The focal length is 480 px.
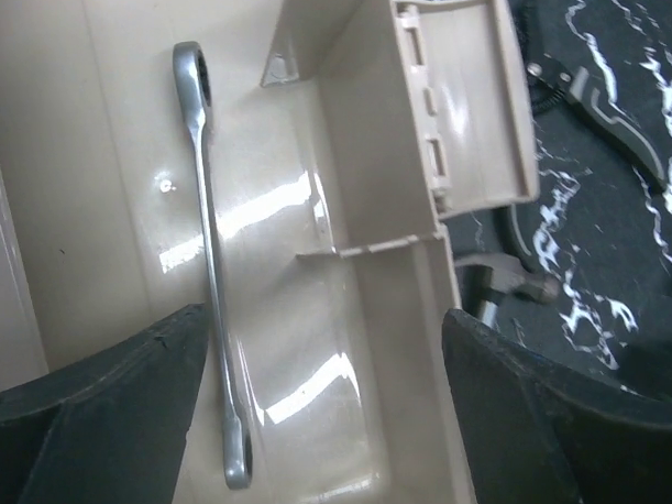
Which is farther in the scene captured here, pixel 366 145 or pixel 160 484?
pixel 366 145

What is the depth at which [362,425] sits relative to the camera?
286 millimetres

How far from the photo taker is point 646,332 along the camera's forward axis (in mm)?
332

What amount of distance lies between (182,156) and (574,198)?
0.253m

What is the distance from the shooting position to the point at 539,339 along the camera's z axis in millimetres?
313

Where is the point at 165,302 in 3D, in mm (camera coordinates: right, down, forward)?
(-94, 28, 261)

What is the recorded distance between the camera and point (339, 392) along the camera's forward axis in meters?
0.284

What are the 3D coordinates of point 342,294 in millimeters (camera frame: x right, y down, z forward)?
(4, 25, 283)

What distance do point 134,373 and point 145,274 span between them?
176mm

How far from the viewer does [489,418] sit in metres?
0.107

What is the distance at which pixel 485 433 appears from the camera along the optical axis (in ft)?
0.358

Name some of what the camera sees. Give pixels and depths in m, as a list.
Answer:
- wrench [211,245]: 0.265 m
- tan toolbox [91,159]: 0.254 m

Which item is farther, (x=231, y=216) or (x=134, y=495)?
(x=231, y=216)

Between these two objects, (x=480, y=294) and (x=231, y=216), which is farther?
(x=480, y=294)

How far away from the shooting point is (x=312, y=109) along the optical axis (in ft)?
0.922

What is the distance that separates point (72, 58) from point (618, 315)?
37.4cm

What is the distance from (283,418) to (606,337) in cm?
22.5

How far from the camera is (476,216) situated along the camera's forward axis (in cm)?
30.5
